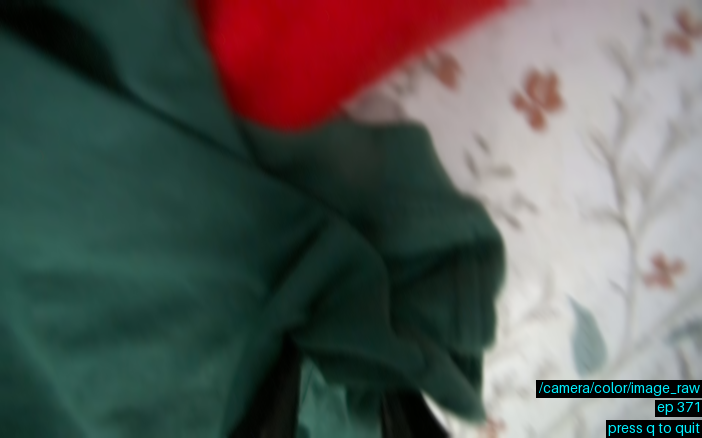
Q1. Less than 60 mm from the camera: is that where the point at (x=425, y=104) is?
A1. No.

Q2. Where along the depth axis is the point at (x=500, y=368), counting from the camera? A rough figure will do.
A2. Roughly 101 mm.

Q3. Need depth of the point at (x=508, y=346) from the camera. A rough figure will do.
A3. Roughly 99 mm.

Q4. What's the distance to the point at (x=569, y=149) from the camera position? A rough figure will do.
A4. Roughly 83 mm.

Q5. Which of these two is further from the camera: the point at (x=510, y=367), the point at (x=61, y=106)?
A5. The point at (x=510, y=367).

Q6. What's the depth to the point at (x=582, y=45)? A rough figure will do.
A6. Roughly 77 mm.

